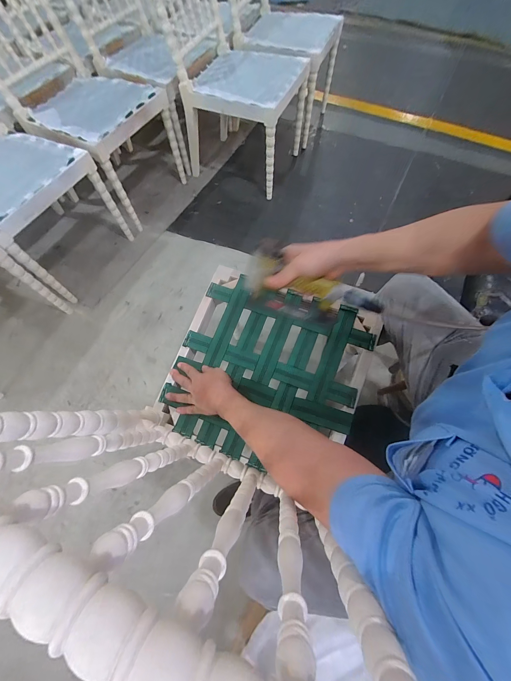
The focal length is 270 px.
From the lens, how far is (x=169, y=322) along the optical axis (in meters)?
1.195

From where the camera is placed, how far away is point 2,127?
1061mm

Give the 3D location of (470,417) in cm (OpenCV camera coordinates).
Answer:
(20.8, 7.4, 25.7)

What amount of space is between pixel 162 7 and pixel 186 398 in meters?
1.525

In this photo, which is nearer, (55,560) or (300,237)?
(55,560)

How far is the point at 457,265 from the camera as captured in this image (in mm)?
405

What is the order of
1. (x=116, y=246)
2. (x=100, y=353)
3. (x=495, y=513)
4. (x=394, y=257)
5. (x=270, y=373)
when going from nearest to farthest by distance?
1. (x=495, y=513)
2. (x=394, y=257)
3. (x=270, y=373)
4. (x=100, y=353)
5. (x=116, y=246)

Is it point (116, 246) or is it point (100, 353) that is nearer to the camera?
point (100, 353)

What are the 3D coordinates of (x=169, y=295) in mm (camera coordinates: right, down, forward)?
(-422, -222, 1300)

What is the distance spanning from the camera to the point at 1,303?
1.231m

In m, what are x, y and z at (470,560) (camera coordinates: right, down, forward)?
(0.134, 0.137, 0.165)

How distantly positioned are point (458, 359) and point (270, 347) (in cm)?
37.6

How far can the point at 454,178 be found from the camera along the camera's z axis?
1.473m

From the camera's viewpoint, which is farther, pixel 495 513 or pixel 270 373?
pixel 270 373

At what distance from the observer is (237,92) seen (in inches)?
45.84

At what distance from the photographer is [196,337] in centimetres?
67.5

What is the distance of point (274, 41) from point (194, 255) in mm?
1120

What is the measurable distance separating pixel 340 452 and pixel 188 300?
1.043m

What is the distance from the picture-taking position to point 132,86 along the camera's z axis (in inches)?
46.23

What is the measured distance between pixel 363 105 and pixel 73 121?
185.6 centimetres

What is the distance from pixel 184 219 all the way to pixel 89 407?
3.322ft

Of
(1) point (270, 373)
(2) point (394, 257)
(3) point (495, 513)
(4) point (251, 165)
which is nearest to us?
(3) point (495, 513)

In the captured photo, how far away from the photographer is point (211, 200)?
1460 millimetres
